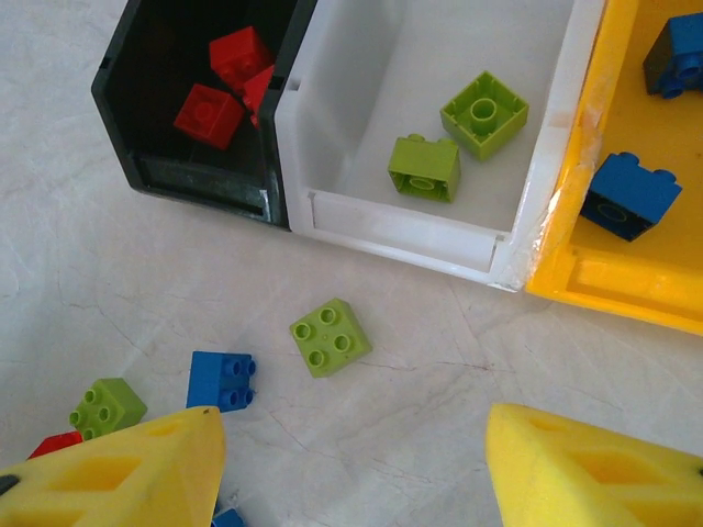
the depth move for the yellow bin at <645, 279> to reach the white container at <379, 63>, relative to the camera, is farther
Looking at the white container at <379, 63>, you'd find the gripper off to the left in this shot.
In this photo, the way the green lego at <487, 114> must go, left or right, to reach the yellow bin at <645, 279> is right.
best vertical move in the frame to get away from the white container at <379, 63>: down
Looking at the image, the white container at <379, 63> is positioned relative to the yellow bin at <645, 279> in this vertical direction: up.
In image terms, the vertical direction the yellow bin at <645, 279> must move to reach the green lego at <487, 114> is up.
